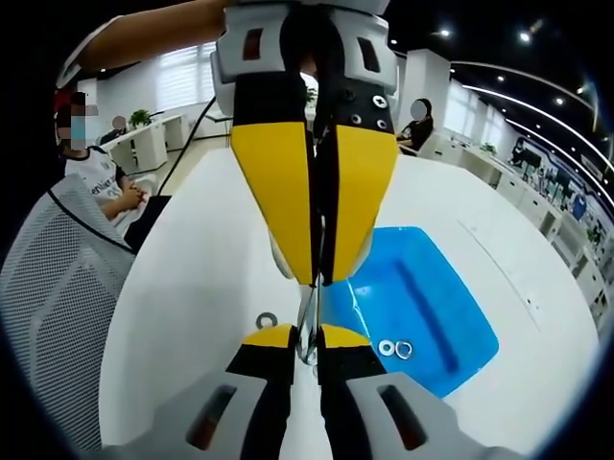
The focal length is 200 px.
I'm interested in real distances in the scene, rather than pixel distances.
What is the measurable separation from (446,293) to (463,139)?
5712mm

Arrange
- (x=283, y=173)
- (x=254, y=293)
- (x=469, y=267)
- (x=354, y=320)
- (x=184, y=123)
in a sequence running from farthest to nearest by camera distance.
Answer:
(x=184, y=123) > (x=469, y=267) > (x=254, y=293) > (x=354, y=320) > (x=283, y=173)

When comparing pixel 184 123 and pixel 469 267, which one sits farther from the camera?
pixel 184 123

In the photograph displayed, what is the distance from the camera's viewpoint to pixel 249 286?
0.646 ft

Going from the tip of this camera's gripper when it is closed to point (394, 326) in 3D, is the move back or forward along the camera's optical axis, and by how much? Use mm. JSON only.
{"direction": "forward", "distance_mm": 41}

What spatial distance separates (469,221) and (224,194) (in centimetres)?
51.2

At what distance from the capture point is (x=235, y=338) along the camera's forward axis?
0.15m

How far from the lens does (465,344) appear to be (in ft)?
0.41

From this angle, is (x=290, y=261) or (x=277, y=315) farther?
(x=277, y=315)

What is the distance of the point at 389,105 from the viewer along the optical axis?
0.06m

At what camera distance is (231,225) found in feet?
0.89

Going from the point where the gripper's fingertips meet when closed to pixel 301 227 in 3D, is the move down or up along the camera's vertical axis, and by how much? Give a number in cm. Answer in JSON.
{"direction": "up", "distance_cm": 6.3}

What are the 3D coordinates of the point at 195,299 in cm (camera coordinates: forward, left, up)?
(17.4, 11.5, -6.6)

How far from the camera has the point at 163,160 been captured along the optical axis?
262.8 centimetres

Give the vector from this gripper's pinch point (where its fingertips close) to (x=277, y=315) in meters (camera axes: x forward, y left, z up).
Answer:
(0.048, 0.033, -0.013)

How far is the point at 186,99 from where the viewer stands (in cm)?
299.6

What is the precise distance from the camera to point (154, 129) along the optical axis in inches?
85.36

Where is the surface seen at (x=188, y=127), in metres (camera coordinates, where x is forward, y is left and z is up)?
(3.232, 2.490, 2.195)

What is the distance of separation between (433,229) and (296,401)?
12.78 inches

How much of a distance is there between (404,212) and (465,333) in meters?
0.25

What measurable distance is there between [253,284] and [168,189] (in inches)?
95.73

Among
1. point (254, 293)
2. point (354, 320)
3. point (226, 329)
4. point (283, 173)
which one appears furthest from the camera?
point (254, 293)

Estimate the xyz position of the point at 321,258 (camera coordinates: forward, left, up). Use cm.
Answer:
(6.4, -0.4, -0.8)

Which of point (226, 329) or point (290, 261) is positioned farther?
point (226, 329)

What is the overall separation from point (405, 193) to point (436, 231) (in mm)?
138

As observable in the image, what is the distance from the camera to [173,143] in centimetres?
306.2

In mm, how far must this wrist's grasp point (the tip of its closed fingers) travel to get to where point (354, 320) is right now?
28
